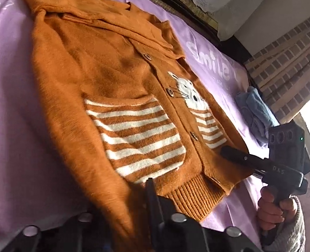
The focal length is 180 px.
Please identify which of the orange cardigan seen at (x=121, y=100) and the blue cloth seen at (x=253, y=111) is nearest the camera.
1. the orange cardigan 2. the blue cloth
-> 1.
What's the z-distance of the sleeve seen at (x=104, y=181) from the camera?
1. 3 inches 2. 15 inches 3. 7 inches
-> 1.
Camera-to-spot at pixel (x=185, y=165) range?
1. 6 inches 2. 3 inches
-> 1.
What's the camera-distance offset of the spot at pixel (x=233, y=170) beyond the spot at pixel (x=60, y=147)?
1. 21 inches 2. 11 inches 3. 6 inches
-> 3.
I need to know if the spot at pixel (x=61, y=106) is closer than 1.6 inches to the camera.
1. Yes 2. No
-> 2.
Depth check: which is nearer the camera, the spot at pixel (x=73, y=40) or the spot at pixel (x=113, y=117)?
1. the spot at pixel (x=73, y=40) 2. the spot at pixel (x=113, y=117)
-> 2.
